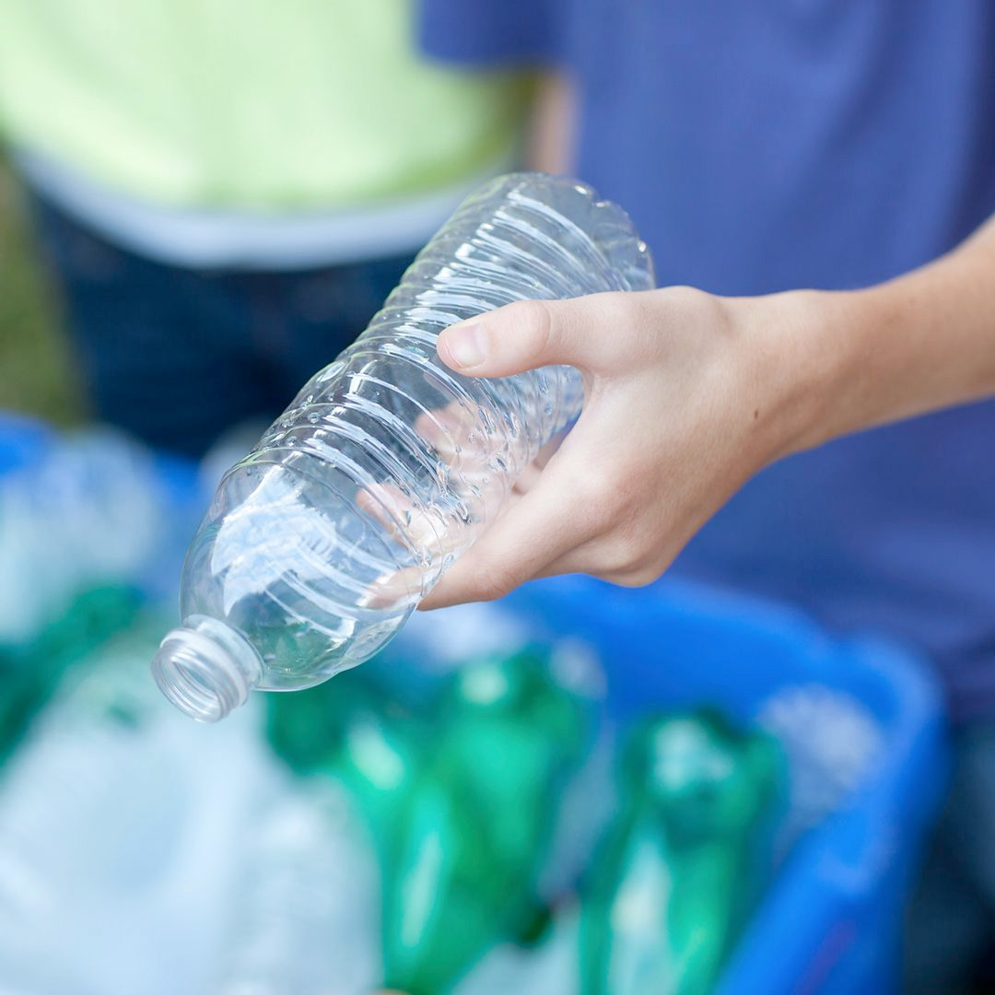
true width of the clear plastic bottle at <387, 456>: 6 cm
